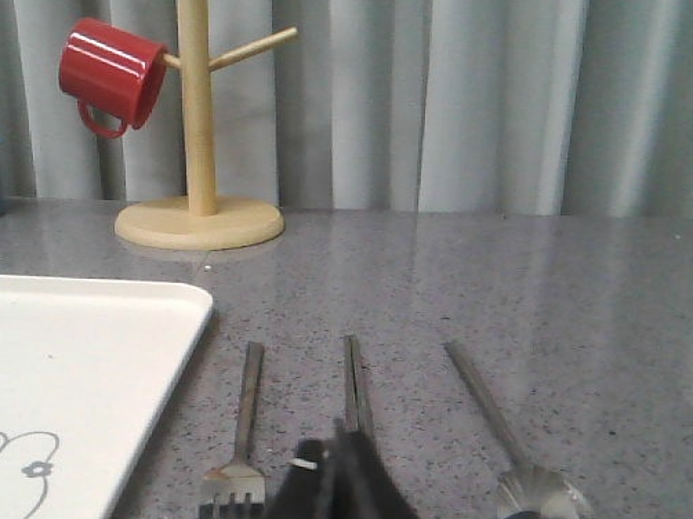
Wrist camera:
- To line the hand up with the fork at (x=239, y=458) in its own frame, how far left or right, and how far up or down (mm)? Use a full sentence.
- The in-plane displacement from the gripper axis to the fork at (x=239, y=458) amounts to 39 millimeters to the left and 88 millimeters down.
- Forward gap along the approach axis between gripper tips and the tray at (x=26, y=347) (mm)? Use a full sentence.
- The tray at (x=26, y=347) lies ahead of the gripper tips, along the gripper axis, by 246 millimeters.
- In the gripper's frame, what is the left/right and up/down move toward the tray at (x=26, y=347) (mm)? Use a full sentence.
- The in-plane displacement from the gripper axis to the tray at (x=26, y=347) amounts to 169 millimeters to the left and 85 millimeters down.
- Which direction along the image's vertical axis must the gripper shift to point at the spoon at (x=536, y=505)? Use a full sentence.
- To face the spoon at (x=536, y=505) head-on, the arm should shift in its camera frame down.
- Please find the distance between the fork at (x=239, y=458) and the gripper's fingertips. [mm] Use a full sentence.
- The fork at (x=239, y=458) sits 172 millimeters from the gripper's fingertips.
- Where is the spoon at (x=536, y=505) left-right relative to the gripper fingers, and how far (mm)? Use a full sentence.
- Measured sideways from the fingers, the position of the spoon at (x=536, y=505) is 78 millimeters to the right.
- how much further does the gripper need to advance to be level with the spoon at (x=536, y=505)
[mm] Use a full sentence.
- Only counting the approach direction, the spoon at (x=536, y=505) is forward of the fingertip plane by 121 millimeters.
